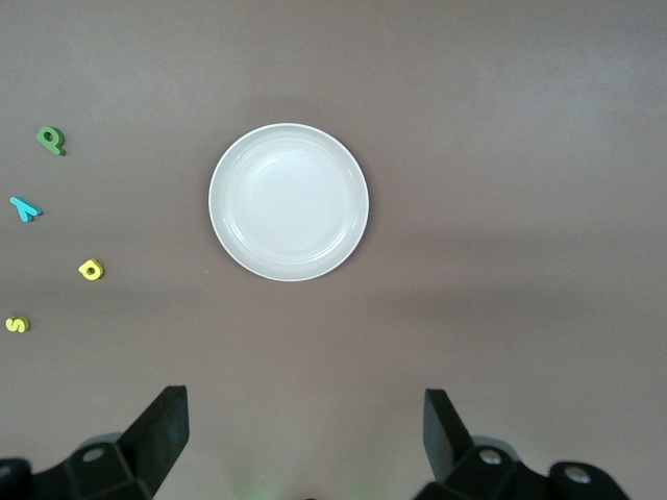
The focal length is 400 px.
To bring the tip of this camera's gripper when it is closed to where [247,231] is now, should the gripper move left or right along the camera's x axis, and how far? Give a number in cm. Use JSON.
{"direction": "left", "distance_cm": 10.5}

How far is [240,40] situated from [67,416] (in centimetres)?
58.6

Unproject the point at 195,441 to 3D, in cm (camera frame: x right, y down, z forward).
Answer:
(-21.5, 29.0, 61.2)

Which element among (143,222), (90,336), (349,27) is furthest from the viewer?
(90,336)

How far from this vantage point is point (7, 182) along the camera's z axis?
508 millimetres

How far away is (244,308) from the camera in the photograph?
560 millimetres

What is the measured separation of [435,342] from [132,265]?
432mm

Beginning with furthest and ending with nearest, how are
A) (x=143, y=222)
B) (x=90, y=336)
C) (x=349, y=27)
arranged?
(x=90, y=336)
(x=143, y=222)
(x=349, y=27)

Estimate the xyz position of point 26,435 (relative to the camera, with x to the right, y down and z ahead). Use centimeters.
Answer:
(-46.6, 27.7, 60.2)

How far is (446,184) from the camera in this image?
524 millimetres

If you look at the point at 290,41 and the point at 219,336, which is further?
the point at 219,336

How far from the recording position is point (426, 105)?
1.636 feet

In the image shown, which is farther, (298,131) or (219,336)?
(219,336)

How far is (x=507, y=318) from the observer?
1.876 ft

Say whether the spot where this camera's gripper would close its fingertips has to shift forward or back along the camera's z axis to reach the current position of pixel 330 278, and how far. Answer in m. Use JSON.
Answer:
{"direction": "forward", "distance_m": 0.387}

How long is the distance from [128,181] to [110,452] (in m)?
0.474

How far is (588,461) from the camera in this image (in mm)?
633

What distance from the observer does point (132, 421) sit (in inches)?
23.64

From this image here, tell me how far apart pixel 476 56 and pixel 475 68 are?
0.043 feet

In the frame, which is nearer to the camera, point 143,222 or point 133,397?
point 143,222

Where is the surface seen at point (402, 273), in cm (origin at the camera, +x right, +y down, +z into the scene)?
(9.1, 3.0, 55.2)

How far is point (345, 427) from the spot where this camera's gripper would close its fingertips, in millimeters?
494

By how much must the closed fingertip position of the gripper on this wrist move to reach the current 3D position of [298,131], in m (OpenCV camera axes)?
(-0.035, -0.205, 0.323)

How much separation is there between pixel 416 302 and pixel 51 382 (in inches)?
21.26

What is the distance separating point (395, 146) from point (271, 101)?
16.3 cm

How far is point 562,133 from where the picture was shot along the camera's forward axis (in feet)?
1.678

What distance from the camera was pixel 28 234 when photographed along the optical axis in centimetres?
52.7
